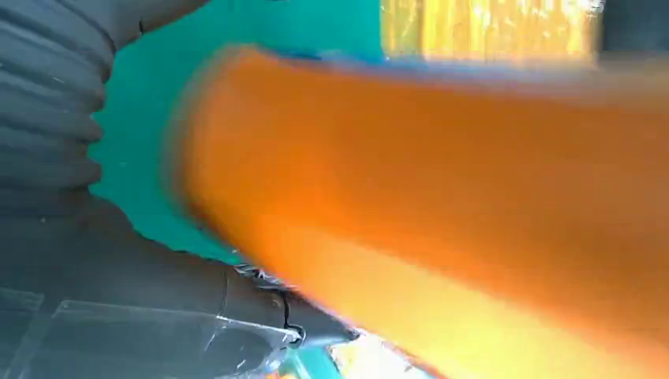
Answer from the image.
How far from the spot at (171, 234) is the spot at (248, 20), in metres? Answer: about 0.146 m
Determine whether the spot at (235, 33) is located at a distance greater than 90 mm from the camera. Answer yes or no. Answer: yes
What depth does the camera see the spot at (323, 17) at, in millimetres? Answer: about 199 mm
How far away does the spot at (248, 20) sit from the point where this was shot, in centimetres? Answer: about 18.4 cm
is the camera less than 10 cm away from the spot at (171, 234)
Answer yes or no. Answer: no
